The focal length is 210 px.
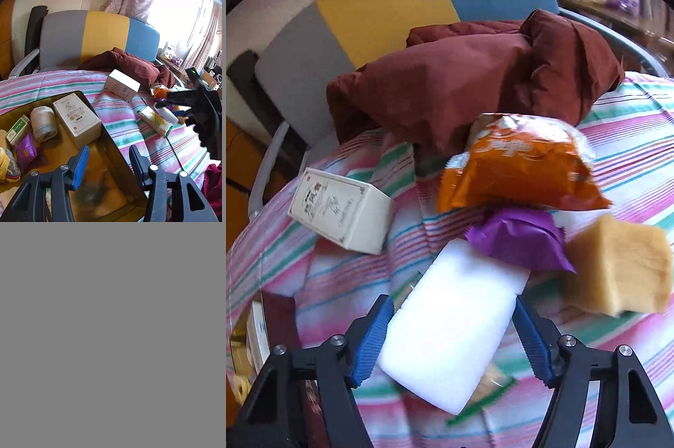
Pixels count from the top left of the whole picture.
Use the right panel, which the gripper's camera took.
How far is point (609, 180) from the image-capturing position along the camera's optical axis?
0.157 metres

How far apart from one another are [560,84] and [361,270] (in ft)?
0.887

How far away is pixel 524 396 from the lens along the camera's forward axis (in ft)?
0.354

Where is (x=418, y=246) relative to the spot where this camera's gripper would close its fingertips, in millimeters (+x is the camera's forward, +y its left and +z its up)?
(51, 30, 26)

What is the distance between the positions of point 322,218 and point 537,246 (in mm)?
166

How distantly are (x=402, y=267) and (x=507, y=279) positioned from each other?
92mm

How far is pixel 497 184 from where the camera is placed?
13.2 cm

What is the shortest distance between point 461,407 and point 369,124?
13.99 inches

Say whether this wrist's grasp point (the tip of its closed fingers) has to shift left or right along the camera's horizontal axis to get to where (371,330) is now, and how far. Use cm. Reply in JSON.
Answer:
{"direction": "left", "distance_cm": 3.8}

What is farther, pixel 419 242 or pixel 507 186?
pixel 419 242

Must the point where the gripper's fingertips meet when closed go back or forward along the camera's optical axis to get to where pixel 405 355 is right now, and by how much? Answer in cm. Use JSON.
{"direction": "back", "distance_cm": 3.6}

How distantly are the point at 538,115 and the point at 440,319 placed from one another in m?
0.188

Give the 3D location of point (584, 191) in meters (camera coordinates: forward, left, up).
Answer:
(0.114, -0.086, 0.022)

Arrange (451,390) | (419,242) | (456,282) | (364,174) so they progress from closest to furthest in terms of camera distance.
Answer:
(451,390) → (456,282) → (419,242) → (364,174)

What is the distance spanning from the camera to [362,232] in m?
0.163

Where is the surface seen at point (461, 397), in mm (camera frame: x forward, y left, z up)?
(79, -5, -86)

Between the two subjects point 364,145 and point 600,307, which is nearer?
point 600,307

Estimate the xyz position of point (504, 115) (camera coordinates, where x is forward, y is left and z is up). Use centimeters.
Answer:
(13.4, -3.9, 7.9)

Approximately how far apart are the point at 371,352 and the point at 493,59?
9.35 inches

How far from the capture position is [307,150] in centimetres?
75.7

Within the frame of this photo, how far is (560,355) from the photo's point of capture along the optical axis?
62mm

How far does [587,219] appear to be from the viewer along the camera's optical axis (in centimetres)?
15.0

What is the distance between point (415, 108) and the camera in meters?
0.166

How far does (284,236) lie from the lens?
251 millimetres

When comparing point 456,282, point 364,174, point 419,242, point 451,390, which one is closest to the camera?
point 451,390

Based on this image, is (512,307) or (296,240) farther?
(296,240)

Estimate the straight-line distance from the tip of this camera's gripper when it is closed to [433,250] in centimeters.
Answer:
5.3
